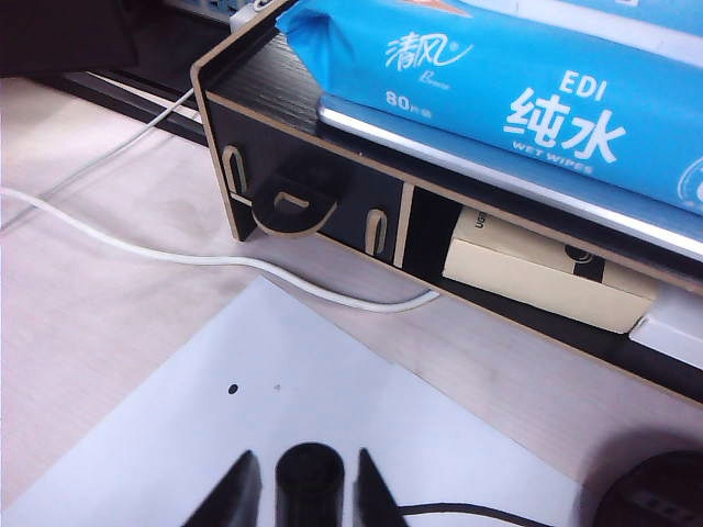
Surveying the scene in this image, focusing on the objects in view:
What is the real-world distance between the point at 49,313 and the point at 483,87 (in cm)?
25.7

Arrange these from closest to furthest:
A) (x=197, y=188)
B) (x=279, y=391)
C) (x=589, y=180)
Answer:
(x=589, y=180), (x=279, y=391), (x=197, y=188)

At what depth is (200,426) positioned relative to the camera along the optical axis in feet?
0.807

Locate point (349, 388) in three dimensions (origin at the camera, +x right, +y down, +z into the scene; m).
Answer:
(-0.004, 0.066, 0.260)

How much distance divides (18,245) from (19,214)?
0.027 metres

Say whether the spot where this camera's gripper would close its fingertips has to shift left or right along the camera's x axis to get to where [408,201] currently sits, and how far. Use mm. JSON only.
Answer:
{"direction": "right", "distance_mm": 30}

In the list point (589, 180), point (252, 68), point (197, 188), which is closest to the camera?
point (589, 180)

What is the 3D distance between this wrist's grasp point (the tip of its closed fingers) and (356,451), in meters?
0.155

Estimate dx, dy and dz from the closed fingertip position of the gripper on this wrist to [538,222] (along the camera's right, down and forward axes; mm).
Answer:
(77, -52, 94)

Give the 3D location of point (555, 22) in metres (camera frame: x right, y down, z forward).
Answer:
(0.066, -0.080, 0.168)

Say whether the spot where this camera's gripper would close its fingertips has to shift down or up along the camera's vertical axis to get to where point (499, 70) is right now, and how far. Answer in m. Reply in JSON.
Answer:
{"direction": "up", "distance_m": 0.100}

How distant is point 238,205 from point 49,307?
12.0cm

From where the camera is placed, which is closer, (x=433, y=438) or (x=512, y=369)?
(x=433, y=438)

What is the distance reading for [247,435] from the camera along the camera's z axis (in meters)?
0.244

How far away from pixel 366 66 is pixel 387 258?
0.098 metres

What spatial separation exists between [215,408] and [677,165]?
0.222 m

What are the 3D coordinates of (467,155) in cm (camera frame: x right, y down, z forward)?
(4.2, -4.1, 19.2)

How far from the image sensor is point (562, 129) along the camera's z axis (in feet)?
0.547

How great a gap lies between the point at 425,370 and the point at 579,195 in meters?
0.126

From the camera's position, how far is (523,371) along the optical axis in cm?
26.8

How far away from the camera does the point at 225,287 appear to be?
0.295m

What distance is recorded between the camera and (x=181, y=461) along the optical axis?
23.6 cm

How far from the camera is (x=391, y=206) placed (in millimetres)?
221

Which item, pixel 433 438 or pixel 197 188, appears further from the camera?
pixel 197 188

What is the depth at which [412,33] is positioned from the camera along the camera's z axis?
172 mm

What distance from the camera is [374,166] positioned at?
20.7 centimetres

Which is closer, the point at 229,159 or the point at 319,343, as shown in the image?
the point at 229,159
